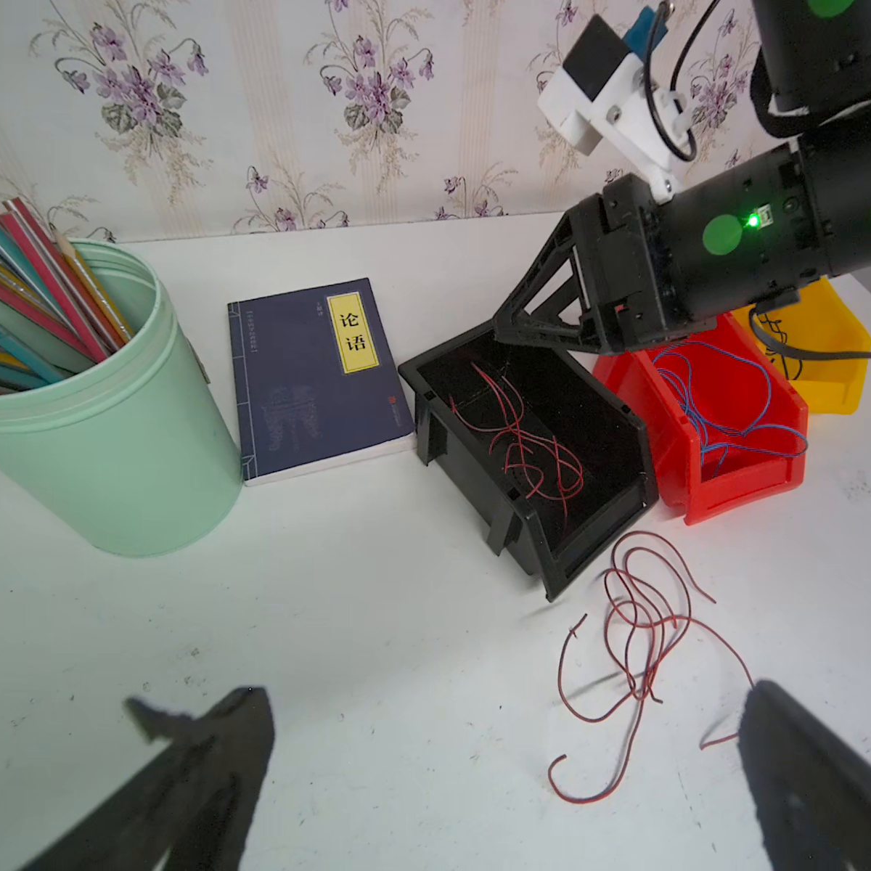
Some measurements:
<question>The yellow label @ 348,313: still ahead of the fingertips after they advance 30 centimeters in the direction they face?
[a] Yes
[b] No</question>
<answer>[a] Yes</answer>
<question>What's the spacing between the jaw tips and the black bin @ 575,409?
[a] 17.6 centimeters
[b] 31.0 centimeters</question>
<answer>[b] 31.0 centimeters</answer>
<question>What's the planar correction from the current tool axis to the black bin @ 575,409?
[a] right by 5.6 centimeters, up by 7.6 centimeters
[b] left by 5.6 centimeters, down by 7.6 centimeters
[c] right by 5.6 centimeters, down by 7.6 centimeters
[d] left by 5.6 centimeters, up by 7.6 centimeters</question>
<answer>[c] right by 5.6 centimeters, down by 7.6 centimeters</answer>
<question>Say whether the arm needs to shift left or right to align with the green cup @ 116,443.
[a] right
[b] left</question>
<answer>[b] left</answer>
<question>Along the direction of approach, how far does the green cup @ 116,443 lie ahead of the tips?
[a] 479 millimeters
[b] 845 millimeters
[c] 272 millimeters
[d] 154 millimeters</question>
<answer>[d] 154 millimeters</answer>
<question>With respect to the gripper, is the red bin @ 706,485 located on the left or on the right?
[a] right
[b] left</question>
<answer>[a] right</answer>
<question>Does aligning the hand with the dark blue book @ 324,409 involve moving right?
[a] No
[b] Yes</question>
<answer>[a] No</answer>
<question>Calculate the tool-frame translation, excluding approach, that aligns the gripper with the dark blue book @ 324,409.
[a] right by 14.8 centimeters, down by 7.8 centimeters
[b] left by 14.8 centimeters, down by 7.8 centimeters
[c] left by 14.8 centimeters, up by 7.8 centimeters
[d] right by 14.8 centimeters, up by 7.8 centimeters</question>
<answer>[b] left by 14.8 centimeters, down by 7.8 centimeters</answer>
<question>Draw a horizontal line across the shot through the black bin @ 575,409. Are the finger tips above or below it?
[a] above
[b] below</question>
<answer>[b] below</answer>
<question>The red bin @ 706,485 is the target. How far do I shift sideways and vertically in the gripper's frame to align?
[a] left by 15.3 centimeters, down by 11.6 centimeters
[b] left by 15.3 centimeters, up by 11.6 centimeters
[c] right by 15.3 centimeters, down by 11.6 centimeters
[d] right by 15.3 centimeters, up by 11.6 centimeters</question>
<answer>[c] right by 15.3 centimeters, down by 11.6 centimeters</answer>
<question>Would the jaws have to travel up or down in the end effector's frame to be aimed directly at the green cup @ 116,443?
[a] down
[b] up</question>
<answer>[a] down</answer>
